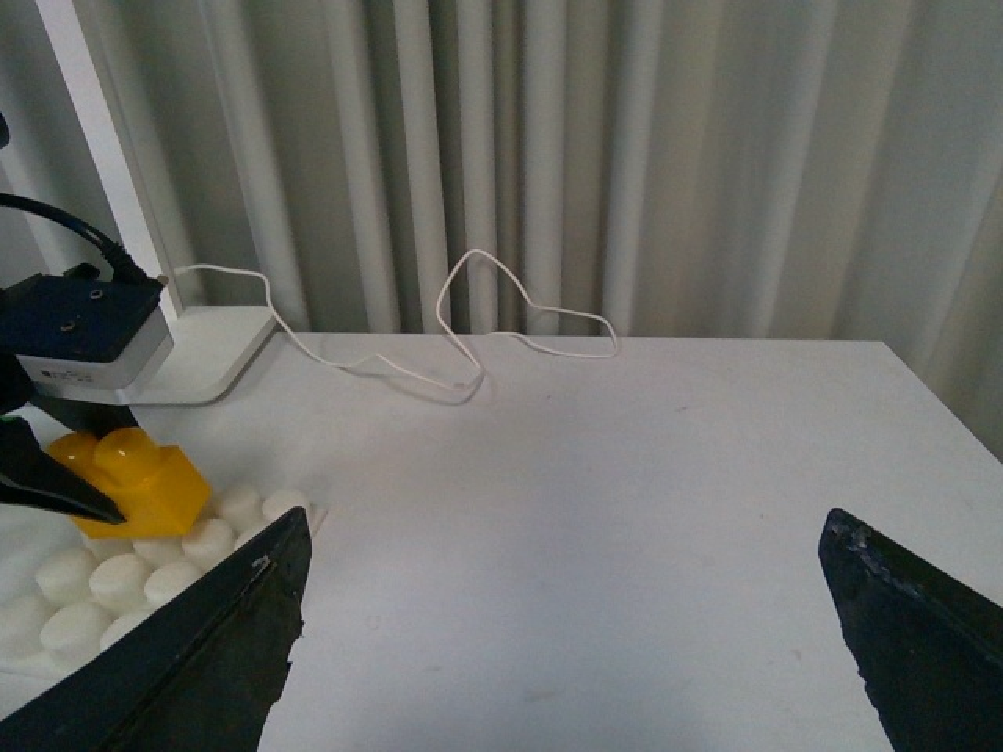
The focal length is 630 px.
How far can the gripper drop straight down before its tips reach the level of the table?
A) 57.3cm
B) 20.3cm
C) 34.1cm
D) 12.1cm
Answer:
B
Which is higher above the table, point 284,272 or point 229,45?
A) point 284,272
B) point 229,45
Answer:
B
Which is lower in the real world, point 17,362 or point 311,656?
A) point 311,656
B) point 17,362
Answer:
A
